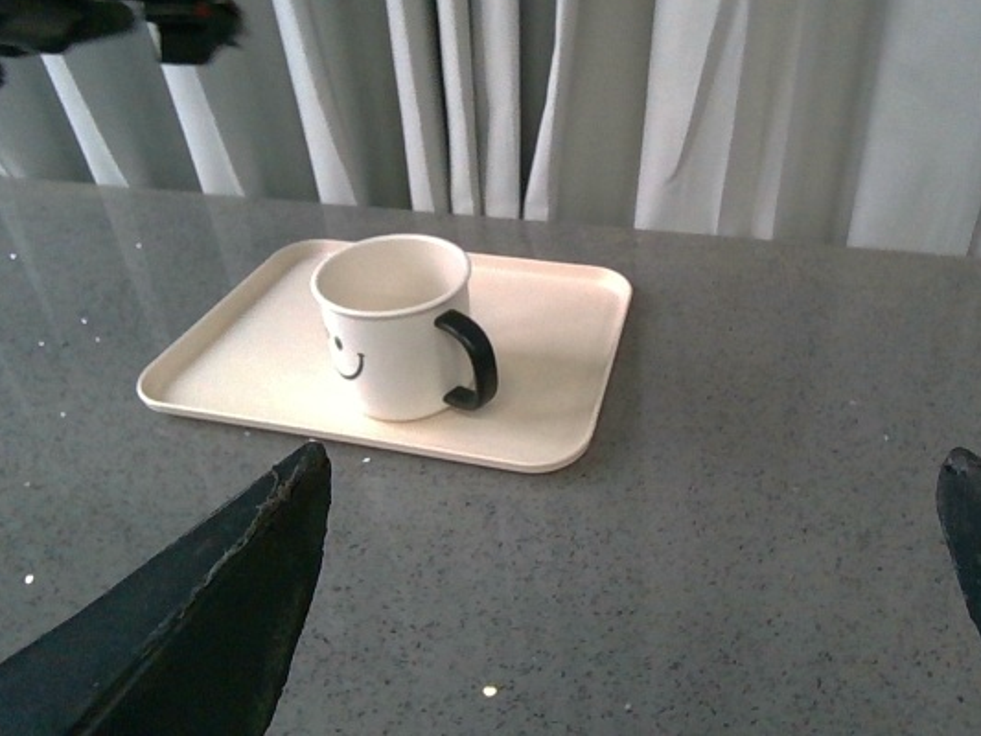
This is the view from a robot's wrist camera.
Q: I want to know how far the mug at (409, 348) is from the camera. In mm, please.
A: I'd estimate 417 mm.
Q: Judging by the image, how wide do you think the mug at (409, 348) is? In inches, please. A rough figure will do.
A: Best guess: 3 in.
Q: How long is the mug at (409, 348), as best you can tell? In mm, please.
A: My estimate is 119 mm.
